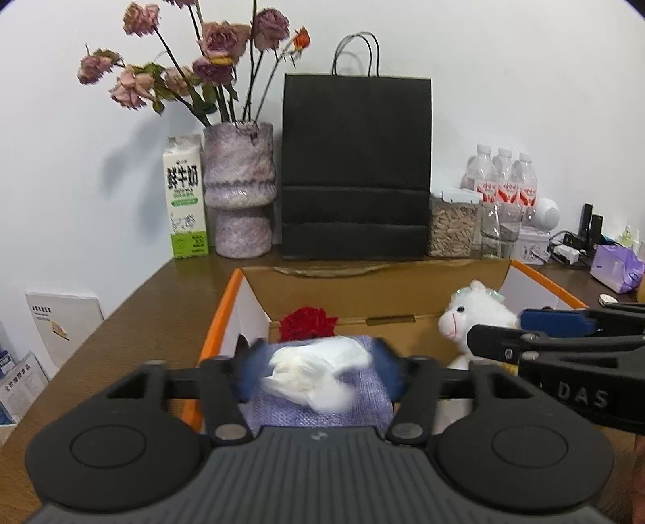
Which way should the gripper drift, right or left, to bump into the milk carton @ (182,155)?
left
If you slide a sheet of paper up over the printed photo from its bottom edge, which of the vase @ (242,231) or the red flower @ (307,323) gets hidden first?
the red flower
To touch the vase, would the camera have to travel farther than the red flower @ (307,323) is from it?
yes
